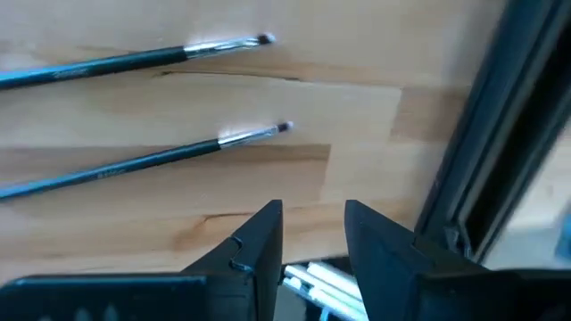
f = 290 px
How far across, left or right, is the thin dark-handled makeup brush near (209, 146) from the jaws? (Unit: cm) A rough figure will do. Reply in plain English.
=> To line the gripper up with the thin dark-handled makeup brush near (209, 146), it needs to move 5 cm to the left.
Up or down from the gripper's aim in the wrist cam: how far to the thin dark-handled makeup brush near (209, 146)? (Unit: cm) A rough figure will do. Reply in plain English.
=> The up/down move of the end effector in its own frame that lines it up with the thin dark-handled makeup brush near (209, 146) is 1 cm up.
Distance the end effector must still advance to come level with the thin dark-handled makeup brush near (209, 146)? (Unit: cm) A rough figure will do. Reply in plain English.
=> Projected onto the approach axis, the distance from the fingertips to the thin dark-handled makeup brush near (209, 146) comes to 5 cm.
